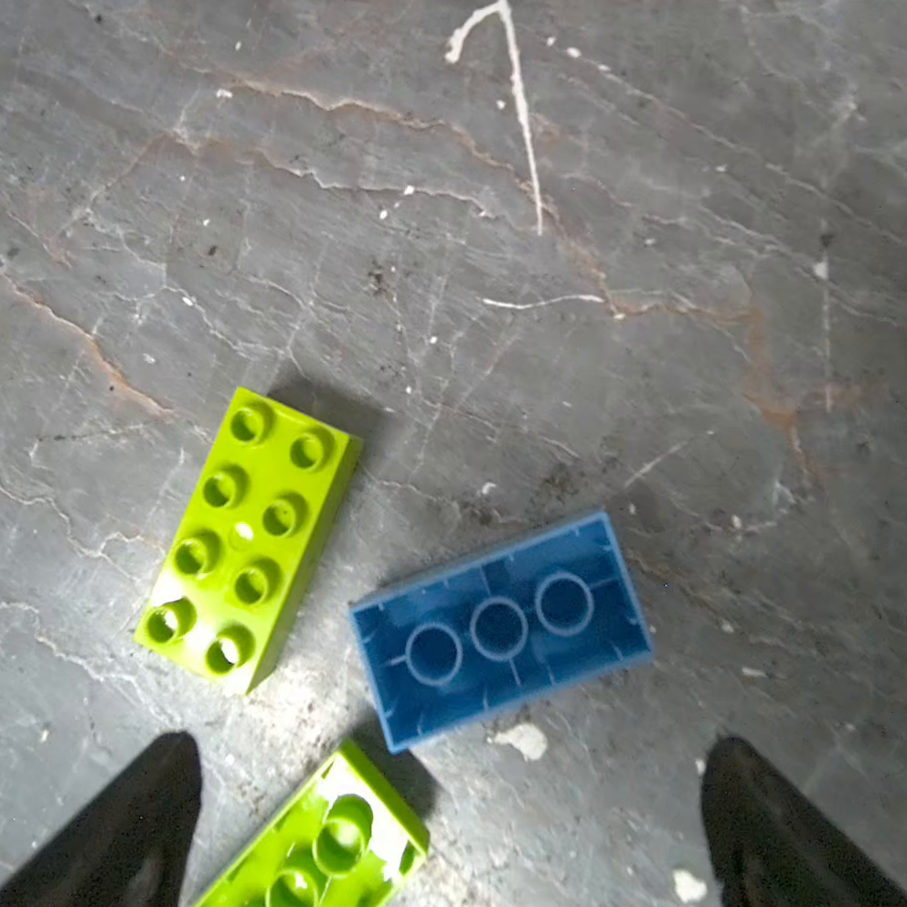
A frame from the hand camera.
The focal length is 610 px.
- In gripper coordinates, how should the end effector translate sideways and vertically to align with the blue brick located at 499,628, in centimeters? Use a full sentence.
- Aligning the claw with the blue brick located at 499,628 in the tool frame takes 1.2 cm right and 2.0 cm down.
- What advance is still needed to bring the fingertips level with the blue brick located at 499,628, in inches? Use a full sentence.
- The remaining forward travel before the fingers are even with the blue brick located at 499,628 is 1.8 in.
